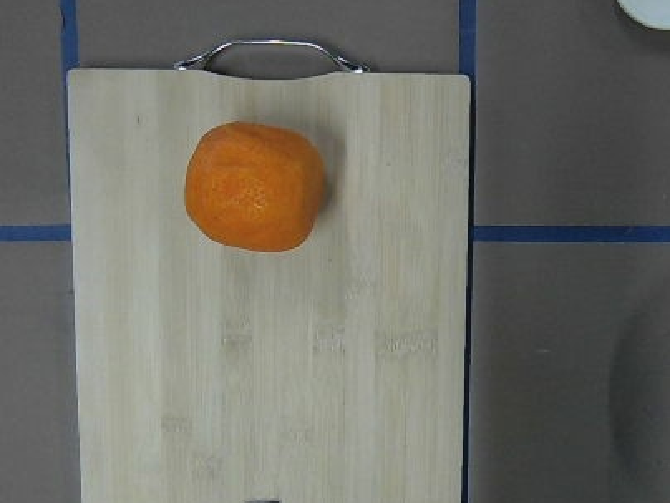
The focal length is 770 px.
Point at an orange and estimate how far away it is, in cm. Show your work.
Pixel: (252, 176)
Edge pixels: (186, 173), (321, 200)
Size in pixels = sqrt((321 - 186)^2 + (200 - 173)^2) = 138 px
Actual size ≈ 7.4 cm
Depth = focal length * actual size / size in pixels = 770 * 7.4 / 138 = 41.3 cm
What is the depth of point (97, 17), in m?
0.471
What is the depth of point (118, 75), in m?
0.467
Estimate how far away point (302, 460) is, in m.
0.491
